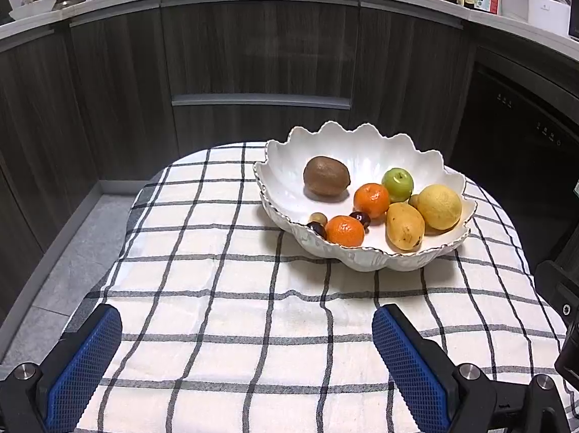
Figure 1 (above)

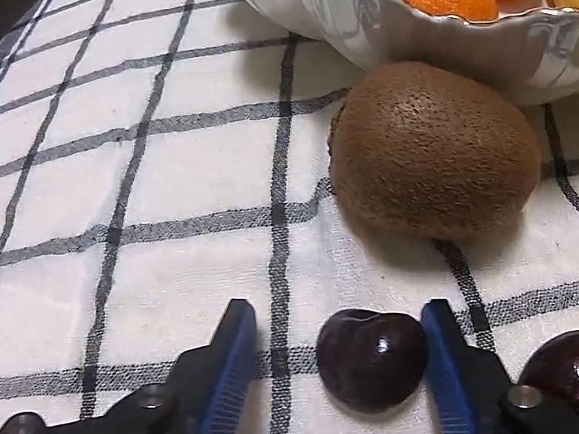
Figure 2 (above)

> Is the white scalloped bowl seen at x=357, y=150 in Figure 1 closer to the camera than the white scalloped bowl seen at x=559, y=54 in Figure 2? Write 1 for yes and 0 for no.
0
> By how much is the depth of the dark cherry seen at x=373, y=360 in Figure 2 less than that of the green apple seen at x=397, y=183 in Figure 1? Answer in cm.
27.7 cm.
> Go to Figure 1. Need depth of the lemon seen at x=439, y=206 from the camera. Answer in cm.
~31.6 cm.
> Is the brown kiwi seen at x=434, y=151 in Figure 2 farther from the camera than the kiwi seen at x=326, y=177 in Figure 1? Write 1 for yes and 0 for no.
0
